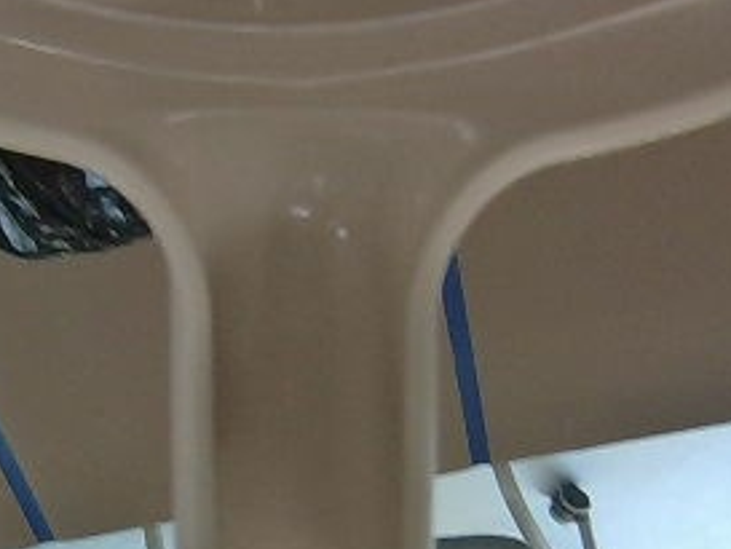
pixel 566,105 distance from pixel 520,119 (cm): 0.7
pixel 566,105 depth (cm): 15.5
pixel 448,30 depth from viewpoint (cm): 17.8
